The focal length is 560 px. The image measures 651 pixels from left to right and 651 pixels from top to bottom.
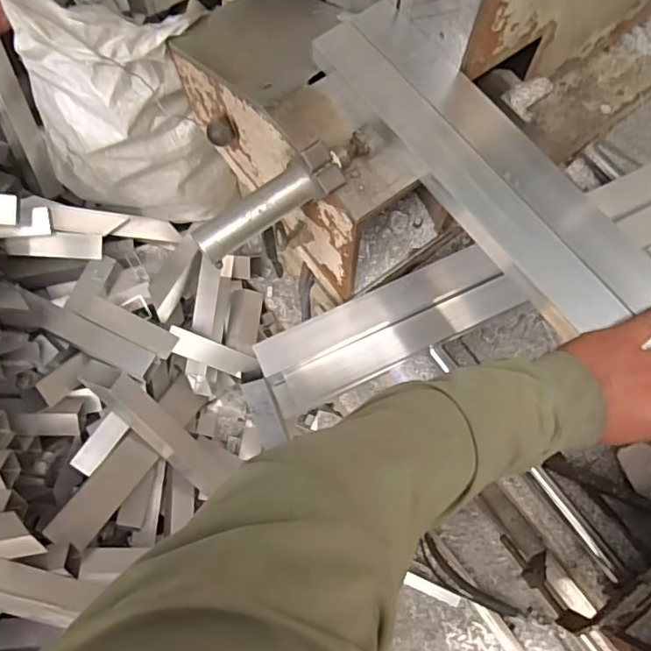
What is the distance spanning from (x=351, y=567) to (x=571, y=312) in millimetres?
352

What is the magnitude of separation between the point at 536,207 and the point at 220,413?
3.157 feet

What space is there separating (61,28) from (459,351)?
762 mm

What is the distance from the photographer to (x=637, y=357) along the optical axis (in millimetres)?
461

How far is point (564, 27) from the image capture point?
651 mm

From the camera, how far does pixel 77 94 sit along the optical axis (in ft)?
2.843

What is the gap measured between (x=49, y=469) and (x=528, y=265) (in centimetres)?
108.1

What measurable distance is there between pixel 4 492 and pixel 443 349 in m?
0.754

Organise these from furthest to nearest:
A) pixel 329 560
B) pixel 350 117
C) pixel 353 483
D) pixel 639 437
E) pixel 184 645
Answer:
1. pixel 350 117
2. pixel 639 437
3. pixel 353 483
4. pixel 329 560
5. pixel 184 645

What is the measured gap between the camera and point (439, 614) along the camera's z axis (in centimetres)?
124.0

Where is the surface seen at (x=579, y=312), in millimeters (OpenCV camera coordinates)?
(227, -12, 502)

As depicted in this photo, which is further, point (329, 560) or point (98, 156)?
point (98, 156)

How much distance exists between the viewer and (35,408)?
3.371ft

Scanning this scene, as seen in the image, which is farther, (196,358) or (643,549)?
(196,358)

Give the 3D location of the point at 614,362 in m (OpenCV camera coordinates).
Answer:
(0.238, 0.030, 0.463)

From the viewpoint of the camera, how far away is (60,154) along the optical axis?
3.673 ft

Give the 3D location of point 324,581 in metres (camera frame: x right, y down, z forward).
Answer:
(0.000, 0.106, 0.232)

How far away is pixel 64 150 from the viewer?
1.096 m

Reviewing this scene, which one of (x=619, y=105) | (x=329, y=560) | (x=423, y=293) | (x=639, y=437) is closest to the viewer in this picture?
(x=329, y=560)

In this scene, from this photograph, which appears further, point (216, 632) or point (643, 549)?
point (643, 549)

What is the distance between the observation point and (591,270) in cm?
51.9

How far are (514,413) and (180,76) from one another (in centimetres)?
74.7

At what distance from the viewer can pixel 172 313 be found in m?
1.178
